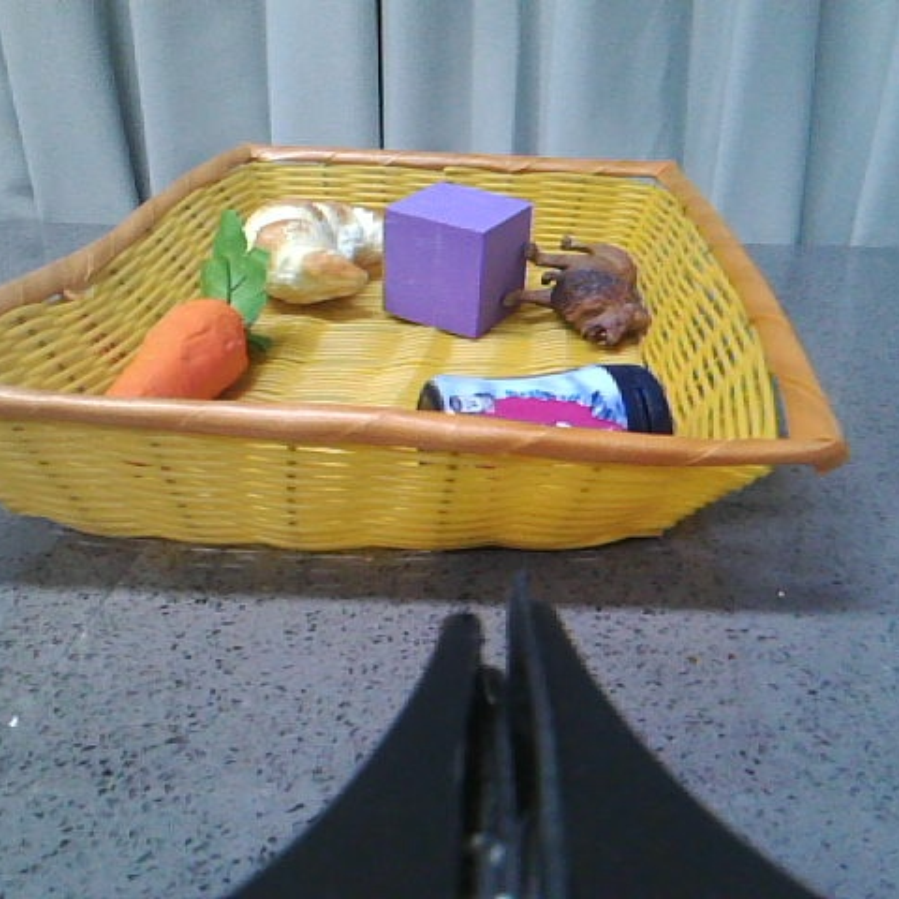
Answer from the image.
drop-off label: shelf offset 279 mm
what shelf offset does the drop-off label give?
279 mm
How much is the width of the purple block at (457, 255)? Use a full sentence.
In reality, the purple block at (457, 255) is 8 cm wide.
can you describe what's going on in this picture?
a yellow woven basket with an orange-brown rim holds a toy carrot, a bread-like item, a purple block, a brown roast-bird-looking thing and a small container with dark ends. it sits on a speckled grey surface with pale curtains behind it. dark gripper fingers poke in from the bottom.
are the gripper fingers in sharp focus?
no, they look blurry compared with the basket.
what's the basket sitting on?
it's sitting on a grey speckled surface.
